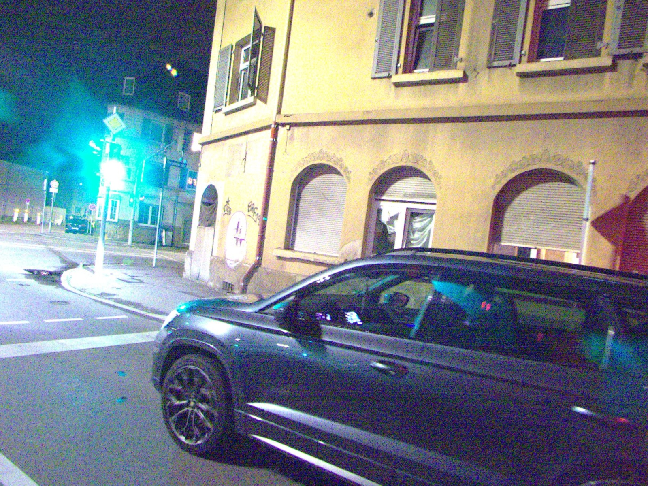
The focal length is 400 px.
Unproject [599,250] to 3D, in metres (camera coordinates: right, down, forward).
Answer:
(4.09, 0.11, 5.85)

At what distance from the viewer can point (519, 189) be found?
6.60 metres

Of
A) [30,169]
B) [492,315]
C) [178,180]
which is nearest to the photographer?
[492,315]

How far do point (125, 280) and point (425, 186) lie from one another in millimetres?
8121

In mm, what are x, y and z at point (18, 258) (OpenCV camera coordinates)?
(-9595, 494, 12739)

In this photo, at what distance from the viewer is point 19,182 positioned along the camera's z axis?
221 ft

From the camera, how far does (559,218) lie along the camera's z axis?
6.29 m

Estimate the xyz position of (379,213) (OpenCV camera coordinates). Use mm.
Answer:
(1146, -575, 8199)

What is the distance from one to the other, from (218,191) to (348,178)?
4.44 m

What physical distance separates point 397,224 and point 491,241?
174 centimetres

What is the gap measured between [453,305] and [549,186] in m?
5.33

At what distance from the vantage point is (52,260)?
1352 centimetres

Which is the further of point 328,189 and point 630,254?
point 328,189

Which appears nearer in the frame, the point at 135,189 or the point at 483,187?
the point at 483,187

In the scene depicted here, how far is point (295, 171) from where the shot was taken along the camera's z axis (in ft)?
27.7

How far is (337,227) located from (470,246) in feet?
8.73

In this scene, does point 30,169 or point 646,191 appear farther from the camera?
point 30,169

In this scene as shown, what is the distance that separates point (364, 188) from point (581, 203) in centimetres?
360

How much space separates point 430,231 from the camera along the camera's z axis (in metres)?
7.45

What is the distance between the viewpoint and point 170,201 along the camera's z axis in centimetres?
3205

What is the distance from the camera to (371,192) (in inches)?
303

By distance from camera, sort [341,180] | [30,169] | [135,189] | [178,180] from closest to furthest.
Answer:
1. [341,180]
2. [135,189]
3. [178,180]
4. [30,169]

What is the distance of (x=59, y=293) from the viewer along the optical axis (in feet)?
26.7
